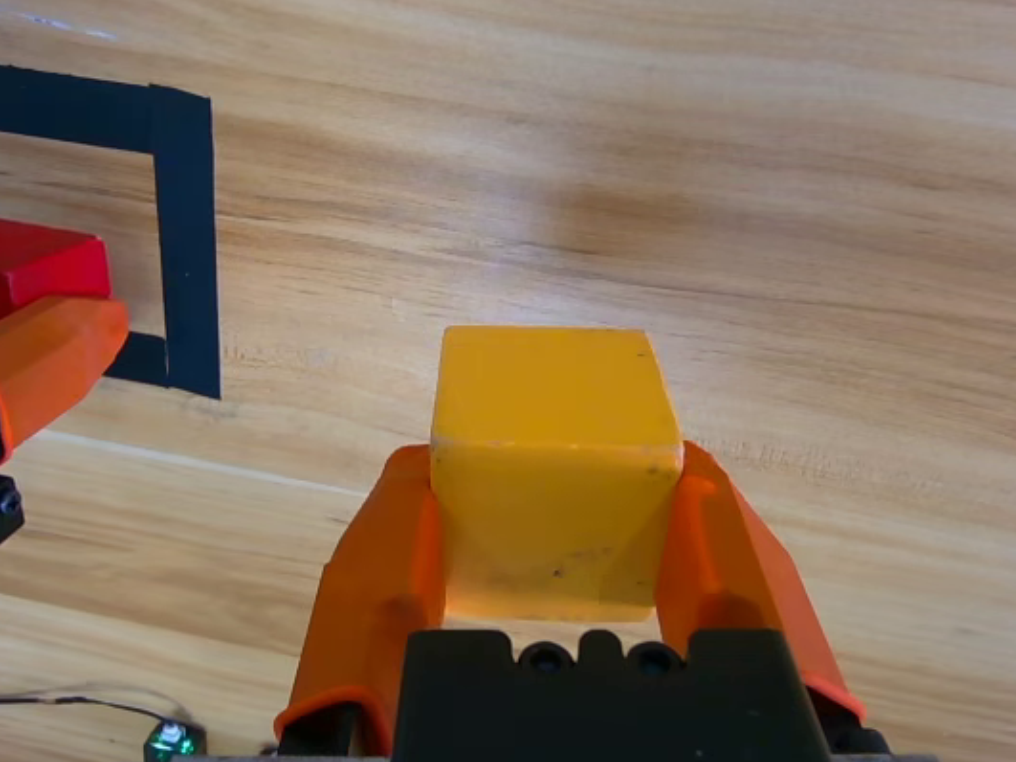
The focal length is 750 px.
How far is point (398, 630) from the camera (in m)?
0.10
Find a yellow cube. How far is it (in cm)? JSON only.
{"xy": [555, 439], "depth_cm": 12.4}
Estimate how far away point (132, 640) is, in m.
0.33
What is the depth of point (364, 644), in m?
0.10
